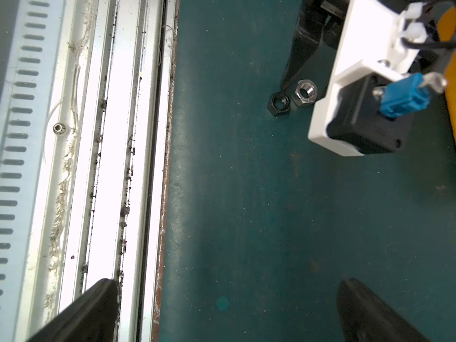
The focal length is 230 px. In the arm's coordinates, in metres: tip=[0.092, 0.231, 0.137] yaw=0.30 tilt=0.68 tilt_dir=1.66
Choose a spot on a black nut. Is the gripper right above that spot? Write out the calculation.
Black nut: at (279, 101)
Going straight down, the gripper lands at: (202, 247)
Gap right in the image ≈ 0.078 m
Gap up in the image ≈ 0.141 m
Image right, in the arm's axes = (cos(yaw), sin(yaw)) = (cos(0.30), sin(0.30)) = (0.955, 0.296)
Image up, in the arm's axes = (-sin(yaw), cos(yaw)) = (-0.296, 0.955)
Move = gap right × image right + gap up × image up = 0.078 × (0.955, 0.296) + 0.141 × (-0.296, 0.955) = (0.033, 0.158) m
Target = tip + move = (0.092, 0.231) + (0.033, 0.158) = (0.125, 0.389) m
Length of the move = √(0.033² + 0.158²) = 0.161 m
Lined up (within 0.02 m)? 0.161 ≥ 0.02, so no
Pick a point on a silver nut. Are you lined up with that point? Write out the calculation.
Silver nut: at (304, 96)
Going straight down, the gripper lands at: (202, 247)
Gap right in the image ≈ 0.108 m
Gap up in the image ≈ 0.149 m
Image right, in the arm's axes = (cos(yaw), sin(yaw)) = (cos(0.30), sin(0.30)) = (0.955, 0.296)
Image up, in the arm's axes = (-sin(yaw), cos(yaw)) = (-0.296, 0.955)
Move = gap right × image right + gap up × image up = 0.108 × (0.955, 0.296) + 0.149 × (-0.296, 0.955) = (0.059, 0.174) m
Target = tip + move = (0.092, 0.231) + (0.059, 0.174) = (0.151, 0.405) m
Length of the move = √(0.059² + 0.174²) = 0.184 m
Lined up (within 0.02 m)? 0.184 ≥ 0.02, so no
